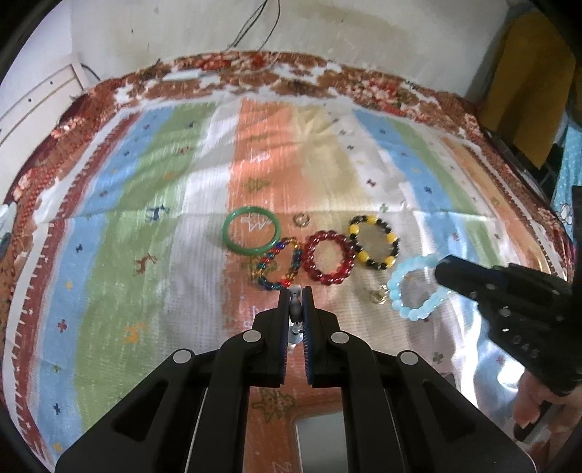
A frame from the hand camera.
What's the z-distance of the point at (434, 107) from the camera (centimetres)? Approximately 71.6 cm.
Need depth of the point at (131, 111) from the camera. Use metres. Approximately 0.436 m.
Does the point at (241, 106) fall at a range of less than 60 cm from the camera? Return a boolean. True
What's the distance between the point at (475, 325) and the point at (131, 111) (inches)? Approximately 35.8 in.
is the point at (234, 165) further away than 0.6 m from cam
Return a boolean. False
